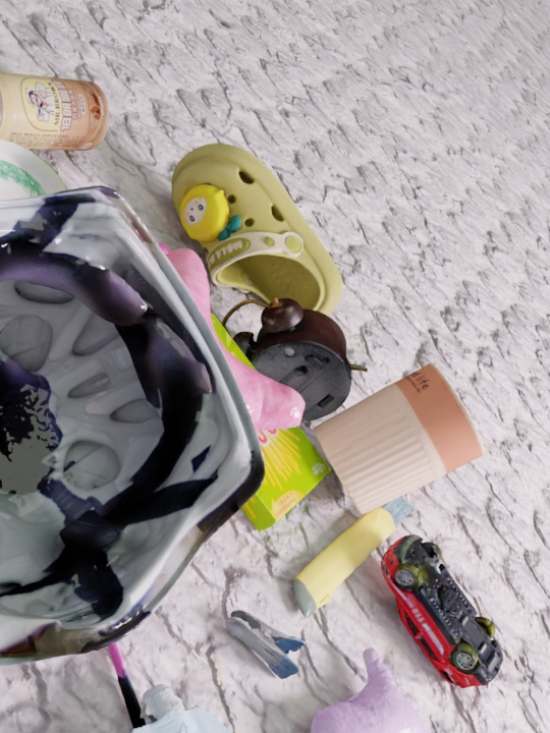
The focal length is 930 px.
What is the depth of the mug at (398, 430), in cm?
74.5
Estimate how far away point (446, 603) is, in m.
0.689
